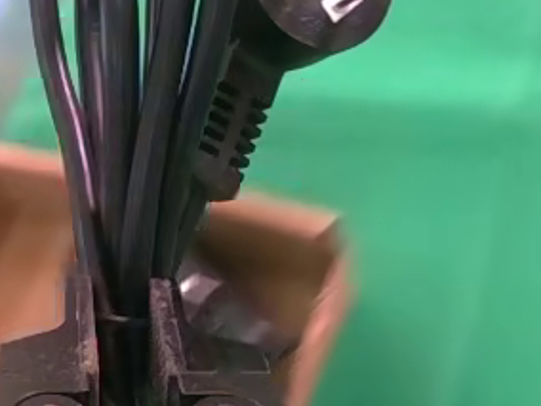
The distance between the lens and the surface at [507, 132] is thirty-eight centimetres.
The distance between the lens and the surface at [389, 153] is thirty-nine centimetres.
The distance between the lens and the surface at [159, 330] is fifteen centimetres.
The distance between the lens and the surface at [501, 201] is thirty-seven centimetres.
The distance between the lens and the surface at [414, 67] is forty-one centimetres.
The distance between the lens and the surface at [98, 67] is sixteen centimetres.
